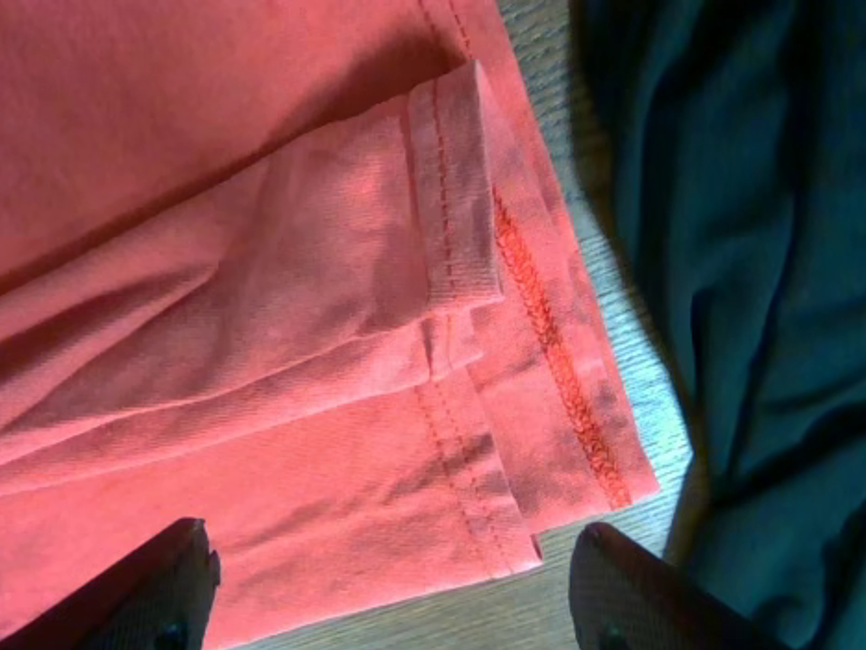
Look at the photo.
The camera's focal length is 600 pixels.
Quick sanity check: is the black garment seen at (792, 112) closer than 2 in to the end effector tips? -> No.
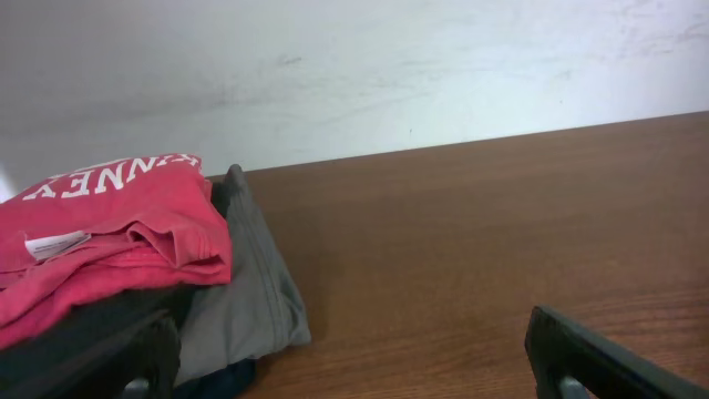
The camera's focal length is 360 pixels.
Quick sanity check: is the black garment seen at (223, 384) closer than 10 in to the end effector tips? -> Yes.
